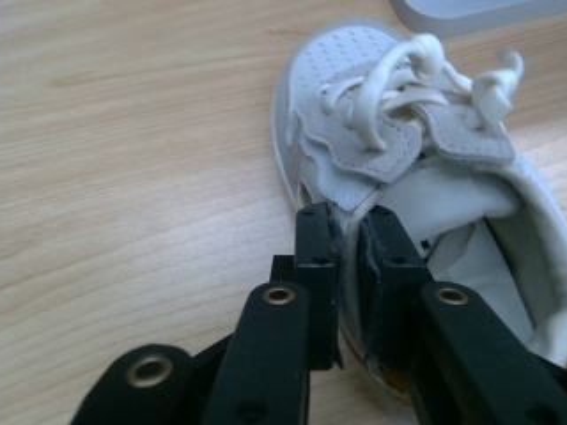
Question: Would you say pixel (54, 92) is behind the sneaker at pixel (424, 160), depth-wise, from the camera's view? Reply YES or NO.
Answer: YES.

Question: Tell me the distance between the camera and pixel (167, 353). Give it in centimeters. Spell it out.
Answer: Six centimetres.

Question: From this vantage point, how far off is pixel (254, 73) in centimeters? Spell it out.
Answer: Twenty centimetres.

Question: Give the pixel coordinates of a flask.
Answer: Flask not found.

